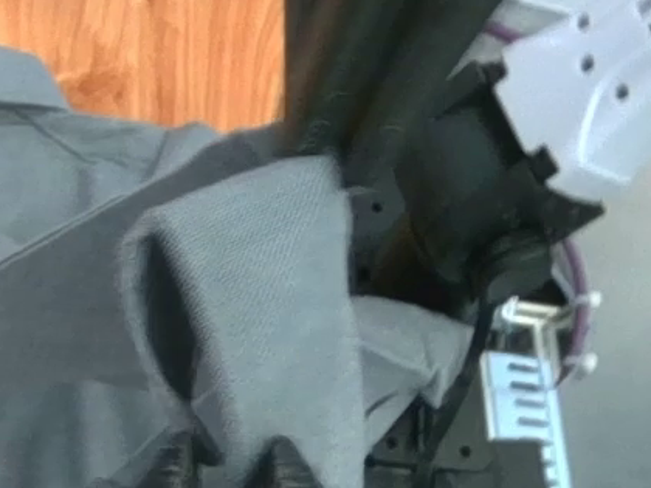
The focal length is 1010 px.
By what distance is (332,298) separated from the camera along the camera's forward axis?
0.155 meters

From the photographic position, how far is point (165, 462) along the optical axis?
0.128 m

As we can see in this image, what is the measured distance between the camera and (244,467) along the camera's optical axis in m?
0.137

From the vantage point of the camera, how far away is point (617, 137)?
40.8 cm

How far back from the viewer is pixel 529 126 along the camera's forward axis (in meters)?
0.423

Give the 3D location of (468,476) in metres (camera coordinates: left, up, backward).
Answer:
(-0.071, -0.118, -0.506)

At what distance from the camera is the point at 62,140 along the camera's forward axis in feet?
1.669

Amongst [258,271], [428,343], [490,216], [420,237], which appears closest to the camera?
[258,271]

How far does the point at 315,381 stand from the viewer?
0.151 m

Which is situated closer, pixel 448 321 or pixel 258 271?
pixel 258 271

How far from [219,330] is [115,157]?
38.7cm

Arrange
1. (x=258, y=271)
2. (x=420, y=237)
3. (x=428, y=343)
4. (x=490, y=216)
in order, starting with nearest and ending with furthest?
1. (x=258, y=271)
2. (x=490, y=216)
3. (x=420, y=237)
4. (x=428, y=343)

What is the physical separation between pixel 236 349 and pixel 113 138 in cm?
38.8

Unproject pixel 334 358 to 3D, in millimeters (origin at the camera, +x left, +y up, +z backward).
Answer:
(-1, -18, -156)

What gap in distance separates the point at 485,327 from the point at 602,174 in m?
0.125

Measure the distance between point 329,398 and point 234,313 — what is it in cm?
2.7

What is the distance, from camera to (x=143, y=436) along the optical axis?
0.435 meters

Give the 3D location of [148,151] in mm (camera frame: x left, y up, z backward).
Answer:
(90, 46, -503)

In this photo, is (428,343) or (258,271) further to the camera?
(428,343)

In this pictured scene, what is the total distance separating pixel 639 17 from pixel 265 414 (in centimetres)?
31.0

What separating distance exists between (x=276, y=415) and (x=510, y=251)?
311 mm

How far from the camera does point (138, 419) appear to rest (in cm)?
43.7
